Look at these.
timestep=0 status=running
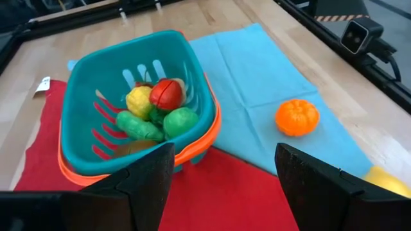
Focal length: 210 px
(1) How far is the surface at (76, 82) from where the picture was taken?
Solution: 0.272 m
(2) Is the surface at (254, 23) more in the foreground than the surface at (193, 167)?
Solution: no
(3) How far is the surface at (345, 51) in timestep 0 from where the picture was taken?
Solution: 0.363 m
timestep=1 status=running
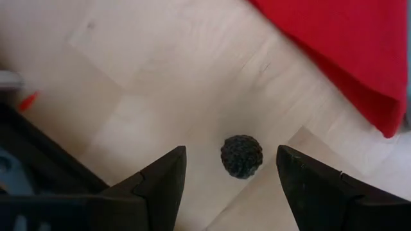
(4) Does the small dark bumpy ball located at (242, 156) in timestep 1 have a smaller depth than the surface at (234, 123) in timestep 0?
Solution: yes
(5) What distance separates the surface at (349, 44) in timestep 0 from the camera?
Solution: 0.353 m
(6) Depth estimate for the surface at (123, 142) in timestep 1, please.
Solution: 0.130 m
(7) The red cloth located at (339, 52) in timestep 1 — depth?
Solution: 0.103 m
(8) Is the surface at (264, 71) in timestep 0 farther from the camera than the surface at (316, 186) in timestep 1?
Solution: yes
